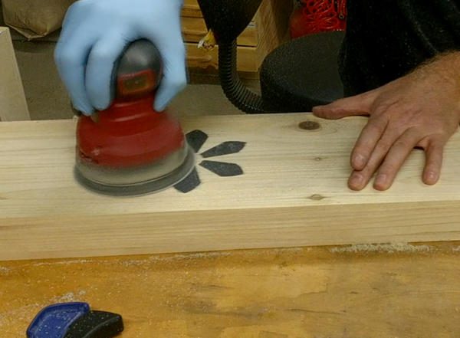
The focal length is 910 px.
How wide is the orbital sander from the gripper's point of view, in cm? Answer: 10.8 cm
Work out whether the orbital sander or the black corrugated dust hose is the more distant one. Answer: the black corrugated dust hose
